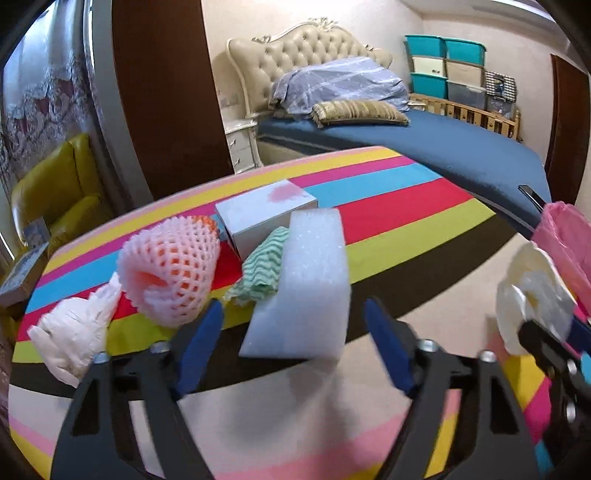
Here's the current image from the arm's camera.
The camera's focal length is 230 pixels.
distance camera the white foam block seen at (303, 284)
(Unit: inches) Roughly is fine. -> The depth is 3 in.
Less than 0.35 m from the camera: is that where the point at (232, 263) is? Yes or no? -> Yes
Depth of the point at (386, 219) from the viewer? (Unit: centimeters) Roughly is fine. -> It's about 24 cm away.
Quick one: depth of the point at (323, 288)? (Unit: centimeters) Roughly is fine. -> About 8 cm from the camera.
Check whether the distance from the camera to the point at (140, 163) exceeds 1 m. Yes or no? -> No
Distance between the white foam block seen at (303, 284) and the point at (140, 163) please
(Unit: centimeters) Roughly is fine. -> Approximately 65 cm.
